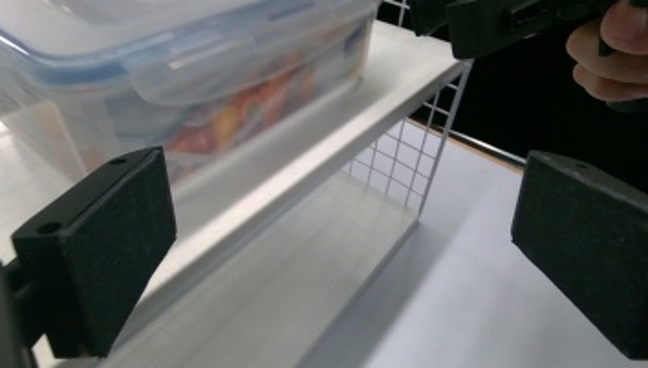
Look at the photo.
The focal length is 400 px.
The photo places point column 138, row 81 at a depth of 0.123 metres.
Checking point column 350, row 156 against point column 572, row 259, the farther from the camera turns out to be point column 350, row 156.
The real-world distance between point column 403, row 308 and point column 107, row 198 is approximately 0.335 metres.
